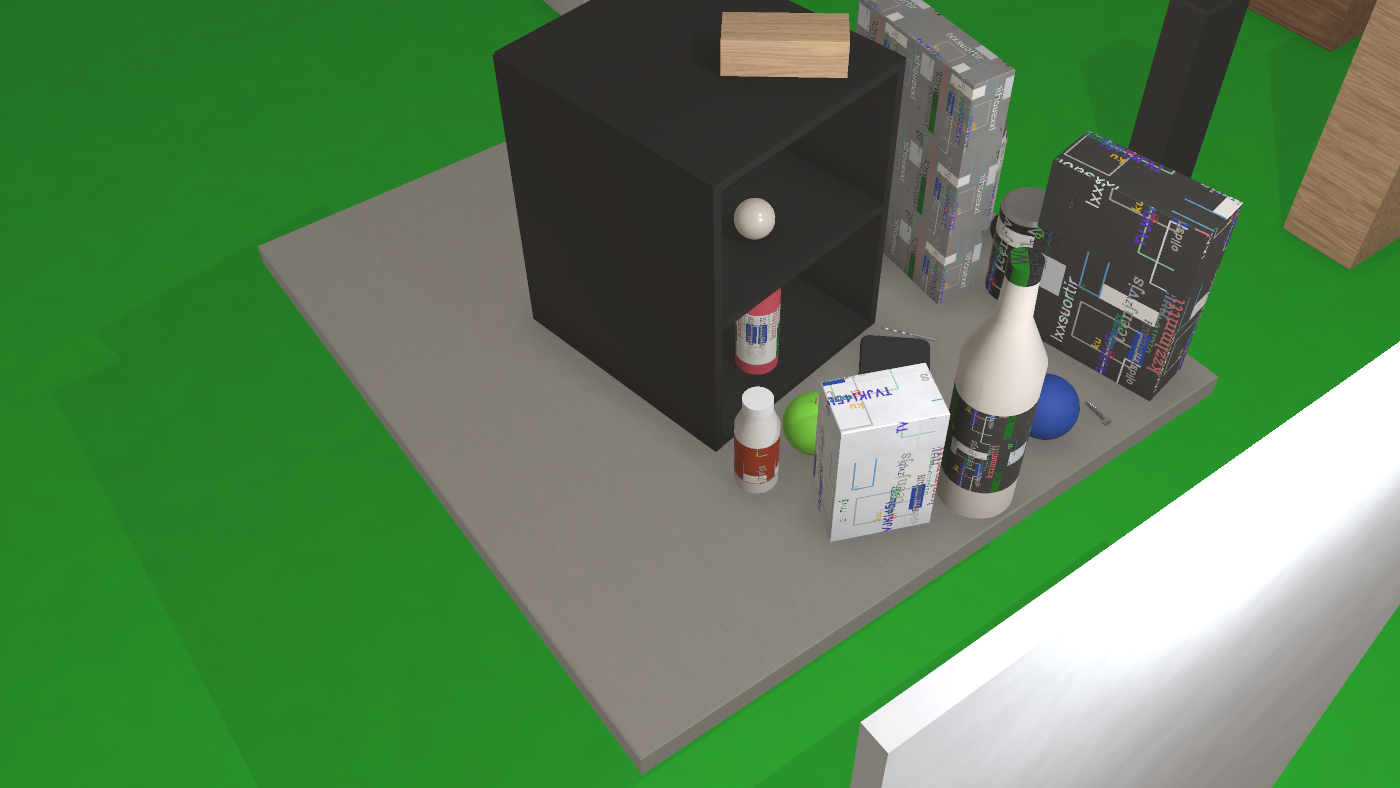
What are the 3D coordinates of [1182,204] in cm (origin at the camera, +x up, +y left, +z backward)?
(17.7, -45.0, -121.1)

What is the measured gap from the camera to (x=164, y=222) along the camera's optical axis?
2.639 metres

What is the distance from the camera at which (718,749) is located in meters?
1.844

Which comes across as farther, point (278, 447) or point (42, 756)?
point (278, 447)

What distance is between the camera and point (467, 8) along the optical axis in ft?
10.371

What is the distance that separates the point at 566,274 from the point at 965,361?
0.429m

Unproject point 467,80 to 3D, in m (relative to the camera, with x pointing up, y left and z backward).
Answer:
(0.714, 0.529, -2.957)

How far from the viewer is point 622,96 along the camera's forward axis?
114.9cm

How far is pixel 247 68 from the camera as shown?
9.853 feet

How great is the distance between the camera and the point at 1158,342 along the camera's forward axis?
129.6 cm

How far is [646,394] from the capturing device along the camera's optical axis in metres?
1.353

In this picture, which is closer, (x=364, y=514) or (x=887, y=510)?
(x=887, y=510)

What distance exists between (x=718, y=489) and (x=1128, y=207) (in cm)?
47.5

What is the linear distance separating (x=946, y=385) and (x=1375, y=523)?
1.551ft

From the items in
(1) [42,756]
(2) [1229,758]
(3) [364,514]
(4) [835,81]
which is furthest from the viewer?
(3) [364,514]

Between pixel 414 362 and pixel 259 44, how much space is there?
1.983 metres

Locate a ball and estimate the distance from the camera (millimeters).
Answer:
(1055, 409), 1270 millimeters

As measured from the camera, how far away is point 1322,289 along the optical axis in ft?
8.056
